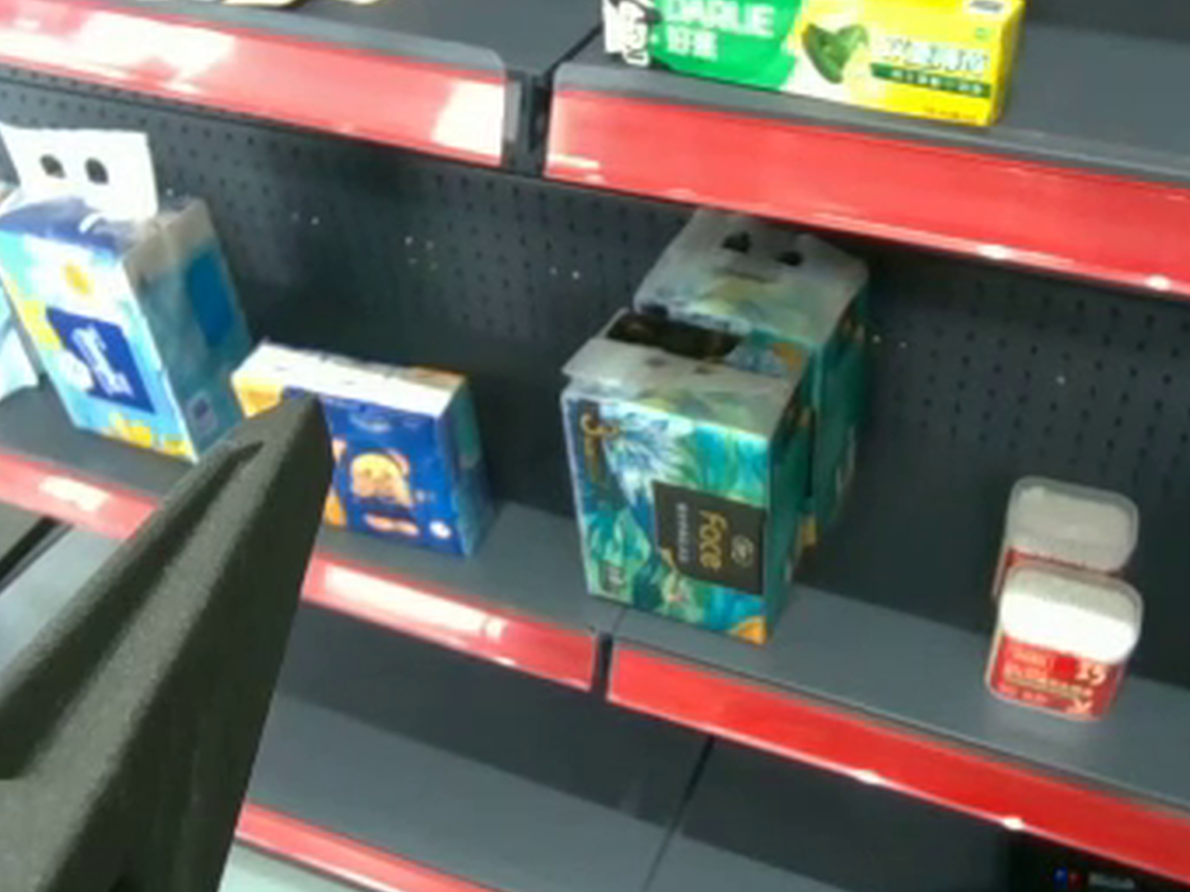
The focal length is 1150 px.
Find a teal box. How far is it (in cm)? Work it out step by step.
Pixel: (117, 281)
Endpoints: (92, 211), (173, 453)
Span in pixels = sqrt((173 - 92)^2 + (453 - 211)^2) = 255 px
Actual span ≈ 18.1 cm
Depth = focal length * actual span / span in pixels = 1150 * 18.1 / 255 = 81.6 cm
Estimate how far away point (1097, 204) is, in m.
0.449
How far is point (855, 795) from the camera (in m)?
1.056
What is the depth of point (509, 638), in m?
0.772
